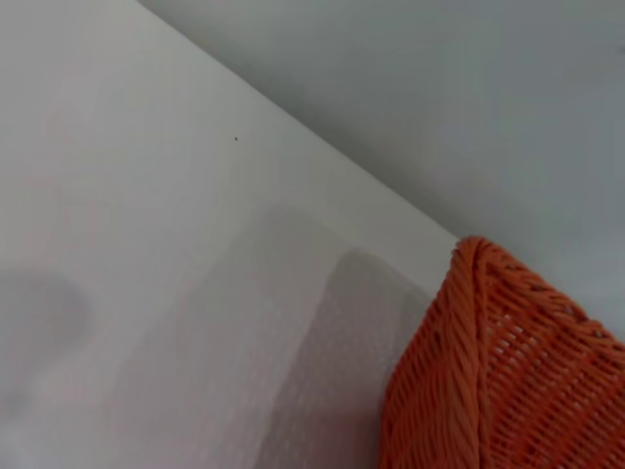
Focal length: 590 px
the surface at (106, 92) distance from the surface at (585, 182): 310 mm
the surface at (34, 332) distance from lens: 230 mm
est. distance the surface at (34, 332) to the surface at (313, 329): 144 mm
distance camera to the surface at (248, 14): 358 mm
